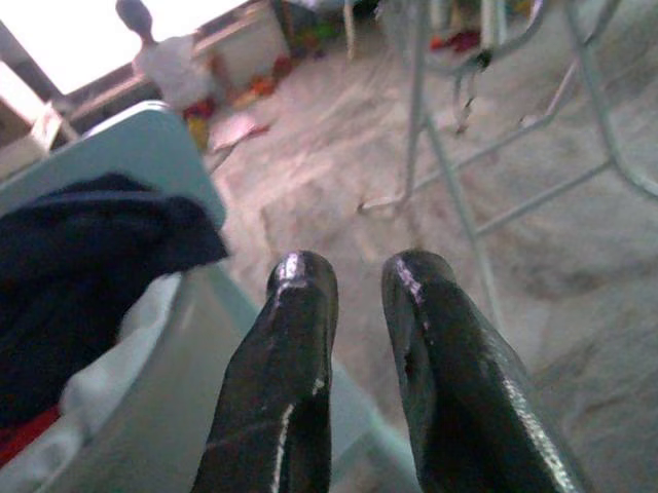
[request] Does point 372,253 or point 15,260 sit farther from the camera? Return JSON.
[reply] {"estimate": "point 372,253"}
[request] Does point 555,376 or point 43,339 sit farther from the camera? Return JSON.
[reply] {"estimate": "point 555,376"}
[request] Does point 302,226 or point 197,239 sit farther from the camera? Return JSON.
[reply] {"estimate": "point 302,226"}
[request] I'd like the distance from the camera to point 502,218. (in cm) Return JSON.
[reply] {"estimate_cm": 84.7}
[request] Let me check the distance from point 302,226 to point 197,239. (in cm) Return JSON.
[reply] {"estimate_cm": 93.1}
